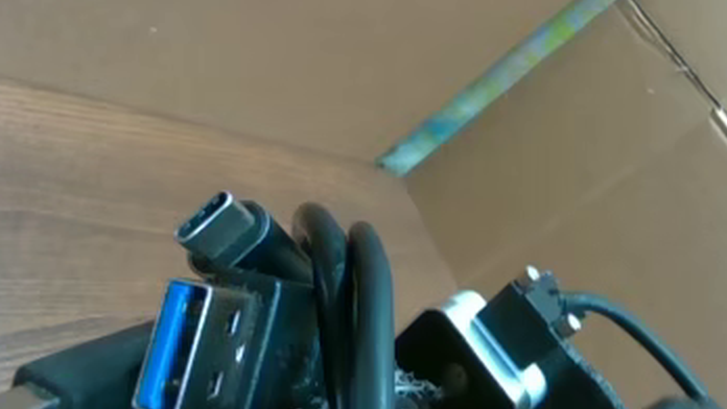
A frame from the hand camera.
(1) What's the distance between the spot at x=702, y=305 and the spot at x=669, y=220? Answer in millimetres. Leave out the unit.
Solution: 112
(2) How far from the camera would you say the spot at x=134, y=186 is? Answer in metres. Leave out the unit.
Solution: 0.677
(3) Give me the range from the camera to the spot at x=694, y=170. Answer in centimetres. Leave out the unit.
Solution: 84.1
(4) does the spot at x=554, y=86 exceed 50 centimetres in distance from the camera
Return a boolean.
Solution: true
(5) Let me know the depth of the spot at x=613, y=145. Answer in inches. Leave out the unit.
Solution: 35.8
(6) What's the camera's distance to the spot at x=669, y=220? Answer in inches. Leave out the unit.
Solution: 33.6
